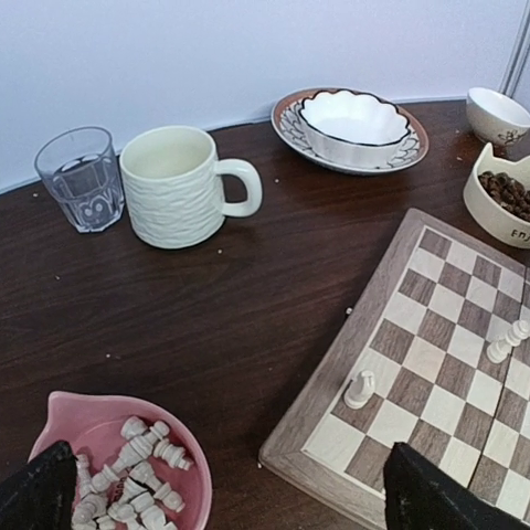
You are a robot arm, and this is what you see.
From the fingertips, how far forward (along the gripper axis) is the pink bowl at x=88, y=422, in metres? The along-axis distance from the fingertips to the pink bowl at x=88, y=422 works out to 0.115 m.
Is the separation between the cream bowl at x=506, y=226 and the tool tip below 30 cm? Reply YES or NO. NO
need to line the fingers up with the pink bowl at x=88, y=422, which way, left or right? The side of the gripper that the pink bowl at x=88, y=422 is on is the left.
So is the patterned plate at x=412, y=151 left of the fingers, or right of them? With the gripper as reference, the patterned plate at x=412, y=151 sits to the right.
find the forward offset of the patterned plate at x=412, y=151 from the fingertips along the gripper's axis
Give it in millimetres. Along where the gripper points, the separation between its tips and the patterned plate at x=412, y=151 is 377 mm.
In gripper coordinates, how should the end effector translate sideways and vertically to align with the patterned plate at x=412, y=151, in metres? To center the patterned plate at x=412, y=151 on the tool axis, the gripper moves 0.227 m right and 0.059 m up.
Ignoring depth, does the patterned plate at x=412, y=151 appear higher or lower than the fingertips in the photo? The patterned plate at x=412, y=151 is higher in the photo.
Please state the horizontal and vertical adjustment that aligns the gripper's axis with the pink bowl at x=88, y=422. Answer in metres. In the gripper's own frame, pointing the fingers straight at the pink bowl at x=88, y=422 calls for a shift of 0.104 m left and 0.112 m down.
